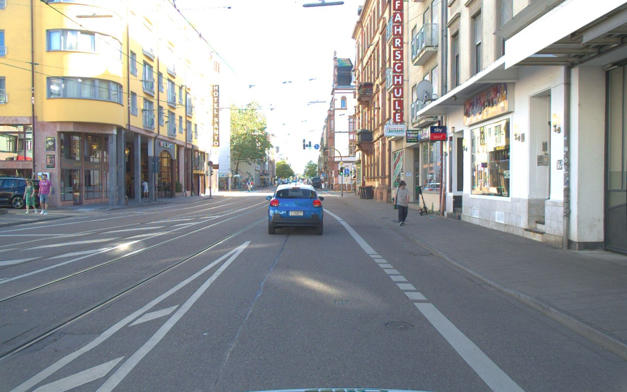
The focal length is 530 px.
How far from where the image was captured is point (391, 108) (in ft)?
115

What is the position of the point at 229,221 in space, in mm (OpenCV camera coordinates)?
(-3426, 1066, 20213)

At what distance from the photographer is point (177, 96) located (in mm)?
49020

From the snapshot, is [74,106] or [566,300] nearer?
[566,300]

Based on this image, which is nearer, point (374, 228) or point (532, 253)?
point (532, 253)

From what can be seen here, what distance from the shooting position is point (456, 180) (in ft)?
65.9

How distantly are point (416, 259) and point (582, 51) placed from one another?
16.4ft

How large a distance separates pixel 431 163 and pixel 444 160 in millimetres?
2845

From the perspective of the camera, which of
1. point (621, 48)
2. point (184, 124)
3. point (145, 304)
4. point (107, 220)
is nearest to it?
point (145, 304)

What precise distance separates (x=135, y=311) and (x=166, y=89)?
4265cm

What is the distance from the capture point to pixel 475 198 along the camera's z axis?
17.5m

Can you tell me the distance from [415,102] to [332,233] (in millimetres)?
10412

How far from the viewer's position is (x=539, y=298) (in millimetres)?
7040

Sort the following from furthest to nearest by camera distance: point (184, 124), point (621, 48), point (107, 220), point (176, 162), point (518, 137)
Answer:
point (176, 162)
point (184, 124)
point (107, 220)
point (518, 137)
point (621, 48)

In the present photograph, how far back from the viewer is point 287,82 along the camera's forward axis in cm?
2339

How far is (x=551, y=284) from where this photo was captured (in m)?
7.94

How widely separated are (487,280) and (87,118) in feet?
96.6

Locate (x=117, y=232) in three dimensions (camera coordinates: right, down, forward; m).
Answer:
(-6.23, 1.16, 16.30)

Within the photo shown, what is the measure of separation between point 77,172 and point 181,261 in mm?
32905

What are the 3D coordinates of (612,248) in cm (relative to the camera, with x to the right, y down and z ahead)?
(597, 107, 1074)

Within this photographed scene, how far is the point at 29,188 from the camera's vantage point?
26702 millimetres

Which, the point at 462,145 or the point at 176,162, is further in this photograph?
the point at 176,162

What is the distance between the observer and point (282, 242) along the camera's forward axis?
44.7ft
